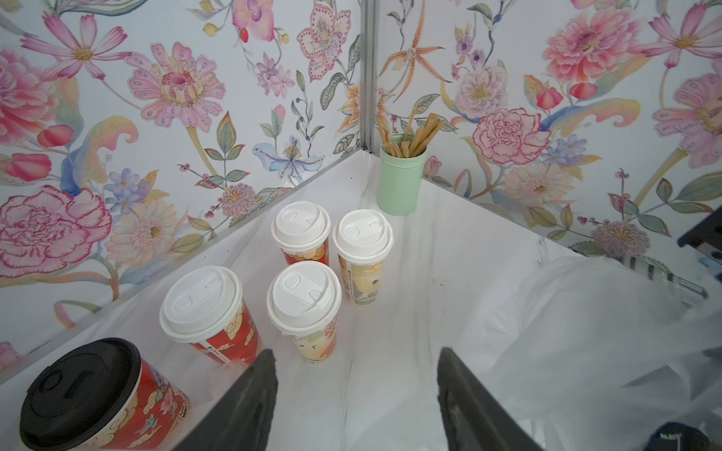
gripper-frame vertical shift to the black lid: down: 15.0 centimeters
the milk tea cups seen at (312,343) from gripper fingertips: 25.5 centimeters
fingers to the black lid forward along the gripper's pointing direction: 8.3 centimeters
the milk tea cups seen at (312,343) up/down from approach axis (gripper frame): down: 19.1 centimeters
